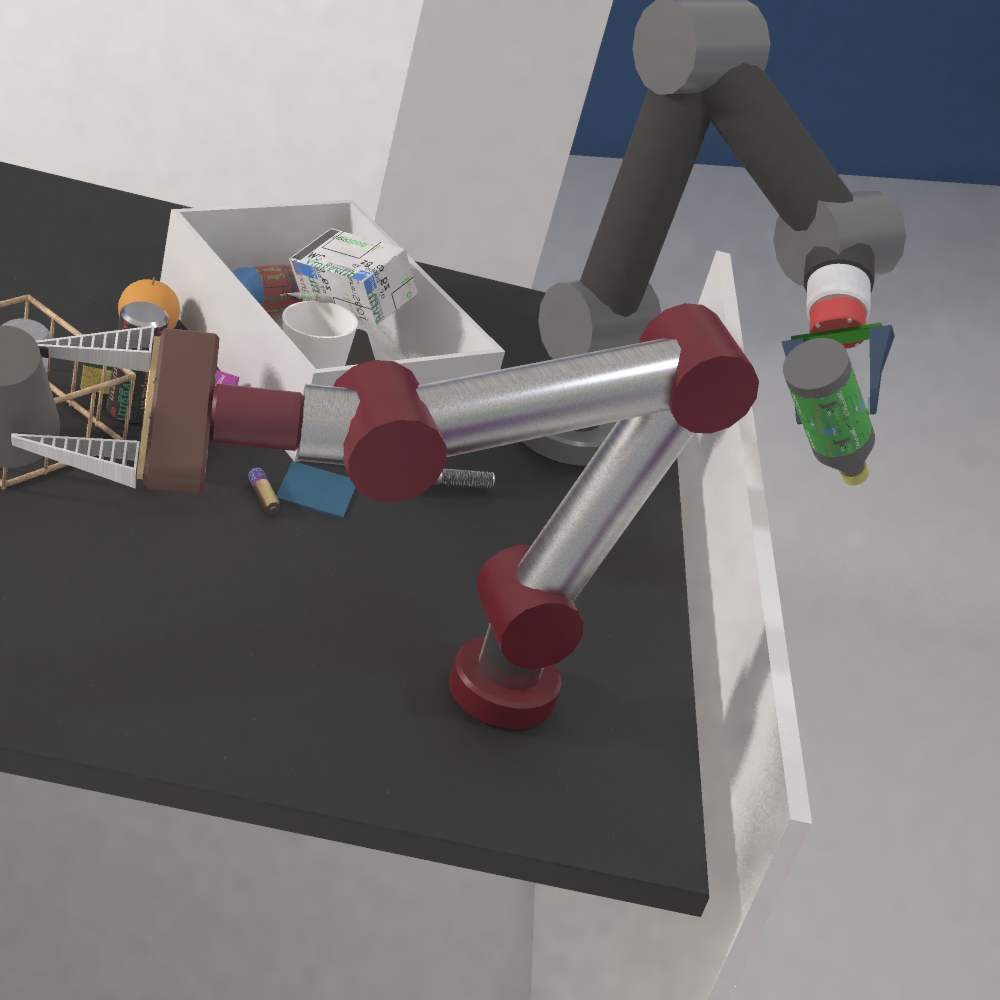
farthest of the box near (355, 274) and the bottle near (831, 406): The box.
